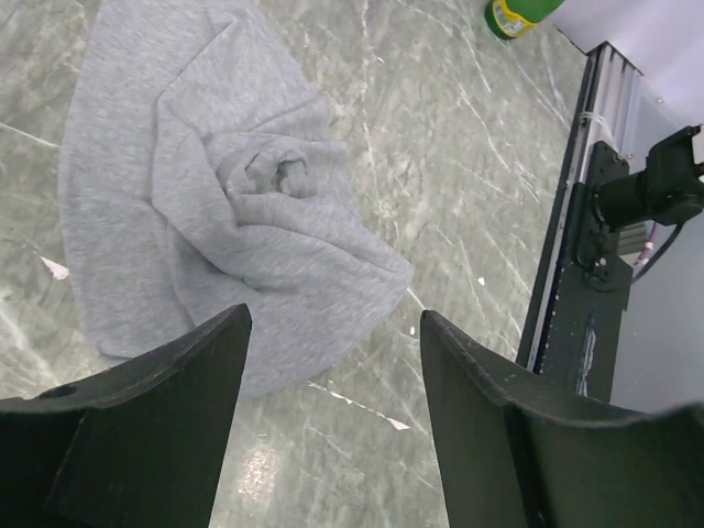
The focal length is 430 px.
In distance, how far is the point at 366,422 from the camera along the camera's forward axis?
0.379 m

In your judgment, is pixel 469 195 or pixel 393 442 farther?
pixel 469 195

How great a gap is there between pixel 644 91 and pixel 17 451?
875 mm

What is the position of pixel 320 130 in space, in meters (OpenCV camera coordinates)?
(-0.028, -0.129, 0.406)

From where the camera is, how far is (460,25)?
0.530 metres

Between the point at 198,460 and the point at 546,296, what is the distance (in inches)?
19.27

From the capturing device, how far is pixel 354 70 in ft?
1.461

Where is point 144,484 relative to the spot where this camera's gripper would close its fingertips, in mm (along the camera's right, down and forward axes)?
(-31, 22, -72)

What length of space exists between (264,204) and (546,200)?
0.394m

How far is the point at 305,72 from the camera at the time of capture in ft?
1.373

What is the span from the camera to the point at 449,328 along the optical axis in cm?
12.2

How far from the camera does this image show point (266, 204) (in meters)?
0.295

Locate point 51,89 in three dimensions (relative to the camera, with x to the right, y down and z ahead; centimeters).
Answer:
(-22.4, -13.2, 31.8)

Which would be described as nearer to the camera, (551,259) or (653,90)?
(551,259)

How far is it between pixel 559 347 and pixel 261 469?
0.359 metres

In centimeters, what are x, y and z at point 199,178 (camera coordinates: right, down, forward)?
(-10.2, -6.0, 29.1)

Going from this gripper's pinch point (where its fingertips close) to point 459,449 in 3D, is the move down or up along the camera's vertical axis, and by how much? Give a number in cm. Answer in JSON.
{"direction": "down", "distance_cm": 2.4}

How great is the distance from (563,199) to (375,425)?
15.07 inches

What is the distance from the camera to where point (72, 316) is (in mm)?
298

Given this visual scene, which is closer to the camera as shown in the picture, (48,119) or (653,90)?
(48,119)

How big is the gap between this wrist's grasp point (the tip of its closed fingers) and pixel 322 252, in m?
0.158

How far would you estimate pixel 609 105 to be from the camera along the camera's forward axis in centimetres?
64.1

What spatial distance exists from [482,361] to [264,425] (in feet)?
0.930

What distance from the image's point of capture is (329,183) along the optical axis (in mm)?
398

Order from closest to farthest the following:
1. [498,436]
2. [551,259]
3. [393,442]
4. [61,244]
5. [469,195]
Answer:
[498,436]
[61,244]
[393,442]
[469,195]
[551,259]

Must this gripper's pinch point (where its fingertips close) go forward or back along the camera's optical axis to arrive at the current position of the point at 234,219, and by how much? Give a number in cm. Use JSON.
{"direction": "forward", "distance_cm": 14.1}

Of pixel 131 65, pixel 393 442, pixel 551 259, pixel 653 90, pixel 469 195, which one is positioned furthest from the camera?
pixel 653 90
